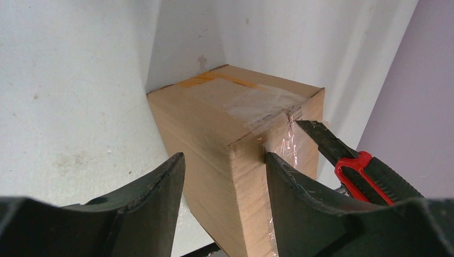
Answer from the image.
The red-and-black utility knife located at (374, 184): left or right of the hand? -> Right
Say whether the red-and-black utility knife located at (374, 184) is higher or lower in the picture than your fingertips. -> Lower
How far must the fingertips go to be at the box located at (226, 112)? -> 1.2 inches
